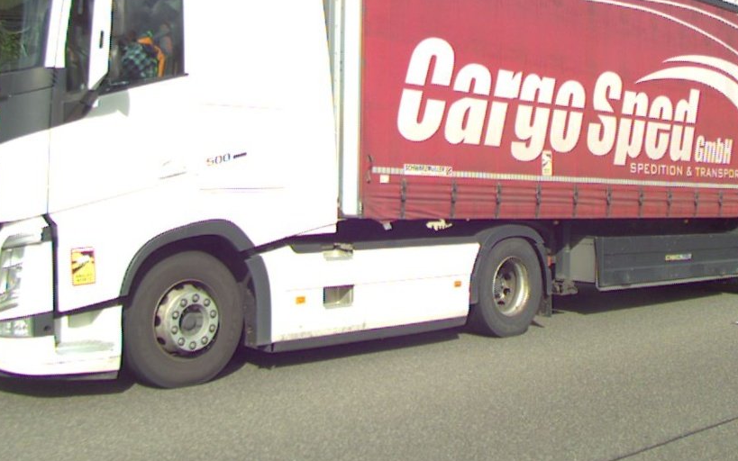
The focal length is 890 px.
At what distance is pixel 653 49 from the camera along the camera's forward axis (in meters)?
10.7

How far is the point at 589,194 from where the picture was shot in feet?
32.2

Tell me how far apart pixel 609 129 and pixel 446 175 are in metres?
2.78

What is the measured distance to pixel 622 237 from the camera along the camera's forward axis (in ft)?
34.1

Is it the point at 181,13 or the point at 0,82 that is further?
the point at 0,82

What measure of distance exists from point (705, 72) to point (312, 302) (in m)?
6.89

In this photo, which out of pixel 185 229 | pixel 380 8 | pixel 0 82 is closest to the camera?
pixel 185 229

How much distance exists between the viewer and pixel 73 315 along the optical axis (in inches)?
246

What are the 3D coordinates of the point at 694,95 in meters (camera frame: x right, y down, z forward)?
(4.11, -1.65, 11.38)

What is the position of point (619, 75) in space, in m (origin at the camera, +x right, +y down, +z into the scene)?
(2.84, -1.70, 10.17)

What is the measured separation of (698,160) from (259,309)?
6925 millimetres

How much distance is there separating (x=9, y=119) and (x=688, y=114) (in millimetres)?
8135

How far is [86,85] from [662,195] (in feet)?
23.9

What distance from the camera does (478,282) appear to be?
28.5ft

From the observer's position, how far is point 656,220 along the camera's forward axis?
1203cm

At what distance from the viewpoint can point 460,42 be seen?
831 centimetres

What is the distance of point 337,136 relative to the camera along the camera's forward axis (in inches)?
293

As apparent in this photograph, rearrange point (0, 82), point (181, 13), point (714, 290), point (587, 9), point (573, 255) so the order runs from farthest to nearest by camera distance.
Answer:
point (714, 290) > point (573, 255) > point (587, 9) > point (0, 82) > point (181, 13)

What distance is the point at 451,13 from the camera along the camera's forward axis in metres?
8.21

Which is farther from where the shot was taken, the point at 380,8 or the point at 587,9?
the point at 587,9

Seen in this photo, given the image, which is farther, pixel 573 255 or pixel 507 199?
pixel 573 255

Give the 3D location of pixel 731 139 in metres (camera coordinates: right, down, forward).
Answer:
(4.82, -1.18, 12.05)

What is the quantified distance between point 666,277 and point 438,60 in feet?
15.5
